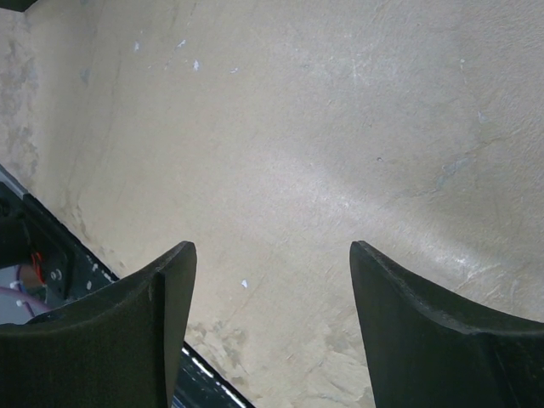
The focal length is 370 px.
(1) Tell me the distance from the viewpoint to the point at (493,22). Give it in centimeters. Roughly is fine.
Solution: Approximately 16 cm
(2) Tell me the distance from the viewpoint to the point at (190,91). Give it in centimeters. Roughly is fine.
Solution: Approximately 28 cm
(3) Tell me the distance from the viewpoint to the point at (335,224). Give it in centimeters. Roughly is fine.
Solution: Approximately 23 cm
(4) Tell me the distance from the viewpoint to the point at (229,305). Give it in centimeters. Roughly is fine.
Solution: Approximately 29 cm
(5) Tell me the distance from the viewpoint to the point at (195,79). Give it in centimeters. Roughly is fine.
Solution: Approximately 27 cm
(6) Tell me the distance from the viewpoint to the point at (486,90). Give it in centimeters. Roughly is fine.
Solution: Approximately 17 cm
